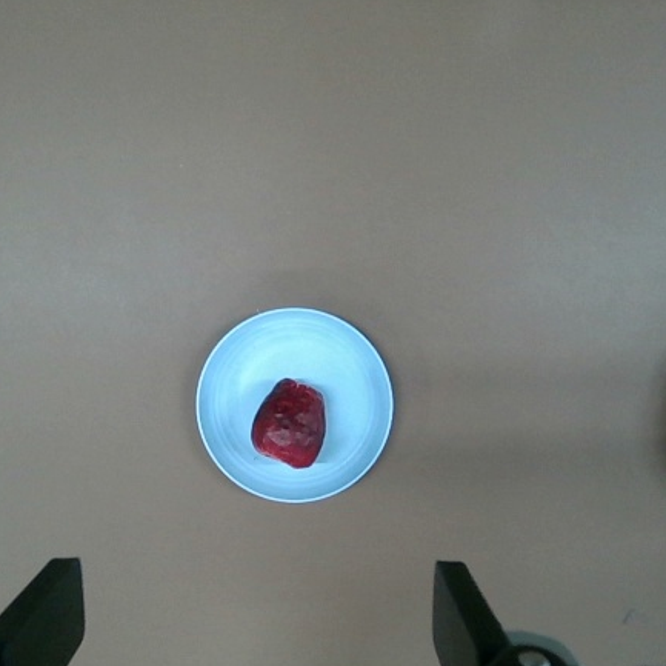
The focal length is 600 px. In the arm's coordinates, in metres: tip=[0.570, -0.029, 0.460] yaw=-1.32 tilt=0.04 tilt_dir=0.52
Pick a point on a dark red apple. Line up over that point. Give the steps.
Dark red apple: pixel (288, 425)
Going straight down, the gripper lands at: (289, 418)
Offset right in the image ≈ -0.002 m
Offset up in the image ≈ -0.007 m
Image right, in the arm's axes = (cos(yaw), sin(yaw)) = (cos(-1.32), sin(-1.32)) = (0.248, -0.969)
Image up, in the arm's axes = (-sin(yaw), cos(yaw)) = (0.969, 0.248)
Move = offset right * image right + offset up * image up = -0.002 * (0.248, -0.969) + (-0.007) * (0.969, 0.248) = (-0.007, 0.000) m
New position = tip + move = (0.570, -0.029) + (-0.007, 0.000) = (0.563, -0.029) m
Length of the move = sqrt((-0.007)^2 + 0.000^2) = 0.007 m
Lined up to begin with (within 0.02 m)? 0.007 < 0.02, so yes
